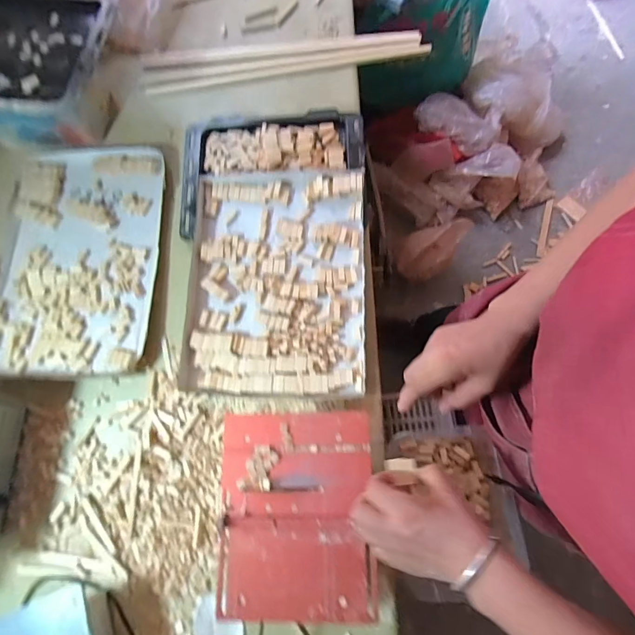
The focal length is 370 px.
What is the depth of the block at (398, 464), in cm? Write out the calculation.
Opposite edges: (383, 465), (416, 464)
Actual span ~ 3.9 cm
Apparent span = sqrt((416 - 383)**2 + (465 - 464)**2) = 33 px
Distance = focal length * actual span / apparent span = 370 * 3.9 / 33 = 43.7 cm
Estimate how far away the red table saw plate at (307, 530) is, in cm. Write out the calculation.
Opposite edges: (299, 413), (299, 624)
Actual span ~ 27.1 cm
Apparent span = 624 - 413 = 211 px
Distance = focal length * actual span / apparent span = 370 * 27.1 / 211 = 47.5 cm
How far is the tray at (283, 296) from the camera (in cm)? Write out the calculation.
Opposite edges: (276, 171), (276, 395)
Actual span ~ 39.0 cm
Apparent span = 395 - 171 = 224 px
Distance = focal length * actual span / apparent span = 370 * 39.0 / 224 = 64.4 cm
